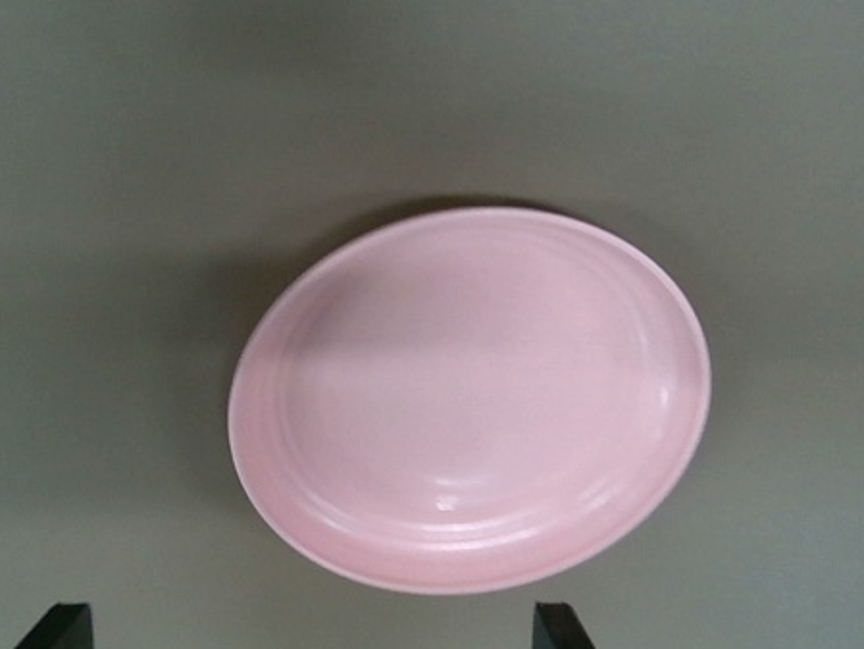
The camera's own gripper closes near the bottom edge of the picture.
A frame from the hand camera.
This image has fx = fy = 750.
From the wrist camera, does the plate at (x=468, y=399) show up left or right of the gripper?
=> right
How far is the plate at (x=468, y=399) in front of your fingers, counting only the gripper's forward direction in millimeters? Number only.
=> 164
